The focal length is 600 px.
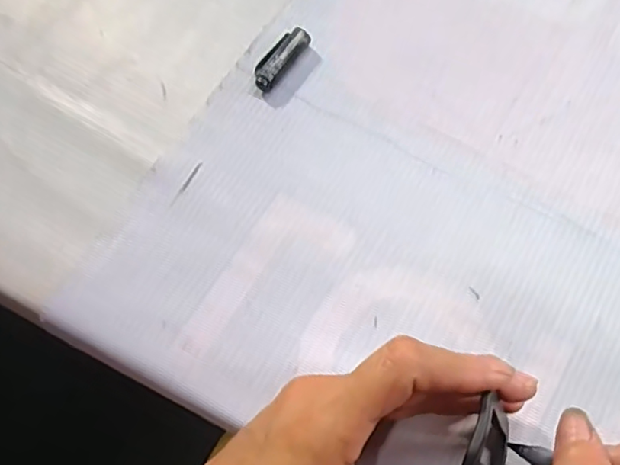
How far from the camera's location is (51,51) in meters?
0.359

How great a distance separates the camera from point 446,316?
274mm

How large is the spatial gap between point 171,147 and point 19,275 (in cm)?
9.9

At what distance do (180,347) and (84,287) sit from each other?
59 millimetres

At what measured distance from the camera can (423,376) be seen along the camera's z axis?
7.74 inches

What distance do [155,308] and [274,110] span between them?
0.120 metres

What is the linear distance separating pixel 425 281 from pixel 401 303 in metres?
0.016

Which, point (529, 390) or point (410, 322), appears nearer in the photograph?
point (529, 390)

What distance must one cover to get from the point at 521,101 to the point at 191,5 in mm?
196

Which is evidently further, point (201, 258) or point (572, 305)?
point (201, 258)

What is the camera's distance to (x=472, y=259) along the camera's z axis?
28.4 centimetres

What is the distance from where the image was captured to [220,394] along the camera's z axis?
27.3 cm

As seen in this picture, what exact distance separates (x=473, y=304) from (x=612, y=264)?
2.81 inches

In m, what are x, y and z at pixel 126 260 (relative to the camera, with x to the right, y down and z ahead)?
(-0.088, 0.014, 0.303)

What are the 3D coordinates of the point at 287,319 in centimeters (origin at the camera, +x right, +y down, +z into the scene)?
(-1.0, 4.1, 28.3)

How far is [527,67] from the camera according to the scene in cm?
32.3

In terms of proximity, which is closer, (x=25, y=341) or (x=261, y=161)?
(x=261, y=161)

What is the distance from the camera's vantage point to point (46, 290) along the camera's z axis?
12.08 inches

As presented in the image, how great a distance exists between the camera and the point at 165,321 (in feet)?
0.949

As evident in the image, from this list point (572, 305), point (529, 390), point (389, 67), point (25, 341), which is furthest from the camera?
point (25, 341)

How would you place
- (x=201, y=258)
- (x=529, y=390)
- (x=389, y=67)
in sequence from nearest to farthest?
1. (x=529, y=390)
2. (x=201, y=258)
3. (x=389, y=67)

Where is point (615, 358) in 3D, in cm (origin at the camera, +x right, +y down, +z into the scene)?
(14.0, 5.8, 25.9)

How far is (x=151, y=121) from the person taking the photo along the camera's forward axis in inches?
13.15
